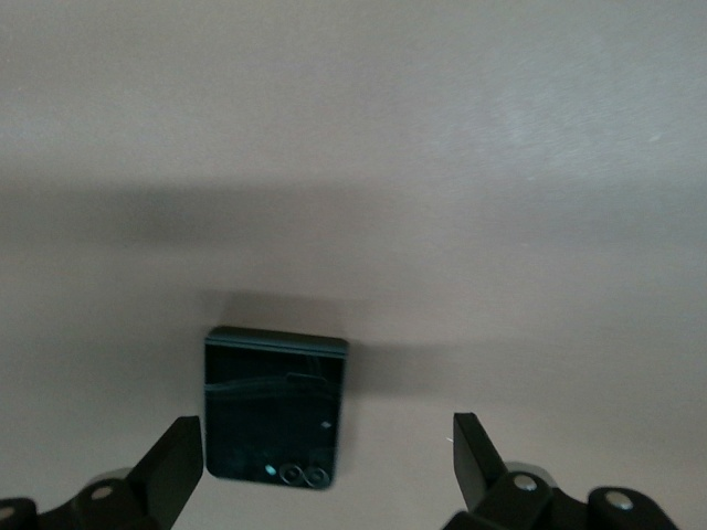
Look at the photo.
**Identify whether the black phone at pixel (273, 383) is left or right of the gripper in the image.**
left

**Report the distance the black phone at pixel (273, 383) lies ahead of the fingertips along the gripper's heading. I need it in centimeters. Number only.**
4.5

